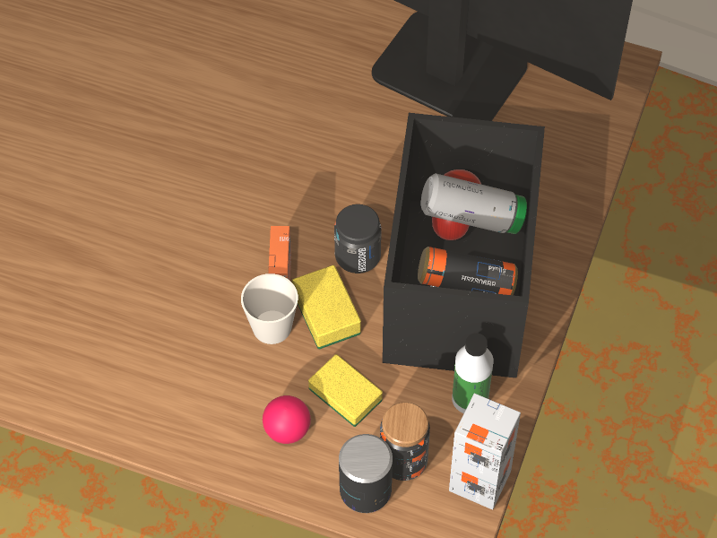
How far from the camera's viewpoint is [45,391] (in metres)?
2.565

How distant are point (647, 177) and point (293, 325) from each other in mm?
1173

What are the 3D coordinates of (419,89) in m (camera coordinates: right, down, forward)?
(0.100, -0.293, 2.839)

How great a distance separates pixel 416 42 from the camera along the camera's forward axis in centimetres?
289.0

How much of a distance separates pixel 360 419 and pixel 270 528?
680 millimetres

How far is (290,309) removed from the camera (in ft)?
8.517

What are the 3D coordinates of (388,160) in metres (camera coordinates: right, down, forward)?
(0.048, -0.174, 2.779)

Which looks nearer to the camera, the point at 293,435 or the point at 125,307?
the point at 293,435

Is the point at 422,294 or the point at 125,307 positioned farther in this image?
the point at 125,307

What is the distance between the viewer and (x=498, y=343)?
8.180ft

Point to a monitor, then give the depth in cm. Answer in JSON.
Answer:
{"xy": [489, 71], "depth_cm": 285.8}

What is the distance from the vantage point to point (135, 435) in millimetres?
2527

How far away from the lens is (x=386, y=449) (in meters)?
2.393

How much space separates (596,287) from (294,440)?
1091 millimetres

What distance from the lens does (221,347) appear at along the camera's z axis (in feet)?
8.538

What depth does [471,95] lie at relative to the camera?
2.832 metres

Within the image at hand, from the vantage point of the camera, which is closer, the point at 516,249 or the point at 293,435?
the point at 293,435

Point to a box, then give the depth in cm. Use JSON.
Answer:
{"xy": [483, 451], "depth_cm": 232.5}

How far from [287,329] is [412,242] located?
258mm
